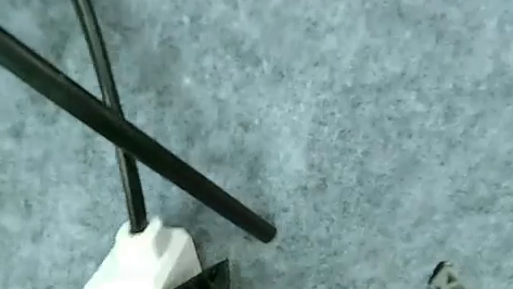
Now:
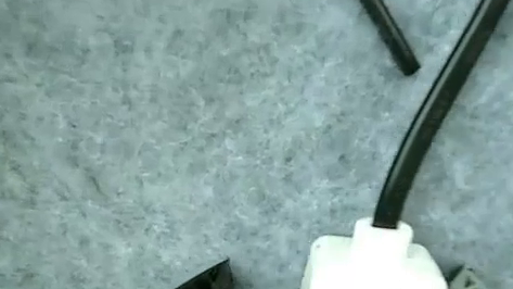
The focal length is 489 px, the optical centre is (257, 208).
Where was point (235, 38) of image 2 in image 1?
out of view
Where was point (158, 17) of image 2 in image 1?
out of view
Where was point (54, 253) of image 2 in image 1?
out of view
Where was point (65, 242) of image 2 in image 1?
out of view
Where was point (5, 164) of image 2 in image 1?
out of view
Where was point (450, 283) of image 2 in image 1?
on the gripper
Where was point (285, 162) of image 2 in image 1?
out of view
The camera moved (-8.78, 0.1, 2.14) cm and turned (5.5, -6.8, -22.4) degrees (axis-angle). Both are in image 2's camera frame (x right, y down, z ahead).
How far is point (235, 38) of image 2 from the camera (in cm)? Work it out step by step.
Same point in image 1: out of view, so can't triangulate
Depth by eye ≈ 9.9 cm
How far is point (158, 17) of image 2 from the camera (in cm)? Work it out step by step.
Same point in image 1: out of view, so can't triangulate
Depth by eye ≈ 9.9 cm
